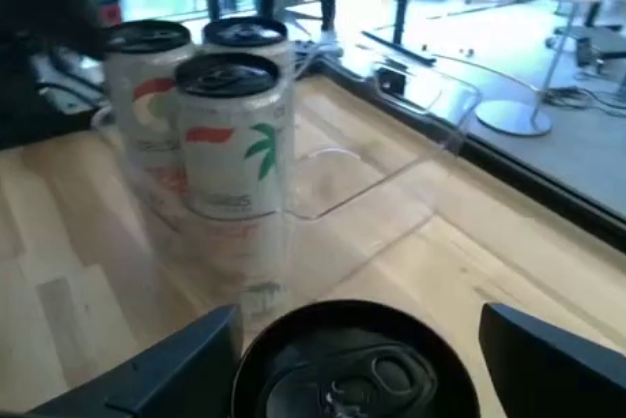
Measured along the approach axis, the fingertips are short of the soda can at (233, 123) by 12 cm.
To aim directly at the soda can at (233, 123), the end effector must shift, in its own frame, up.
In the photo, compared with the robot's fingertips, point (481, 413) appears lower.
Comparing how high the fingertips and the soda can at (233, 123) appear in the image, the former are lower.
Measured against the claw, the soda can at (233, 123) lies left.
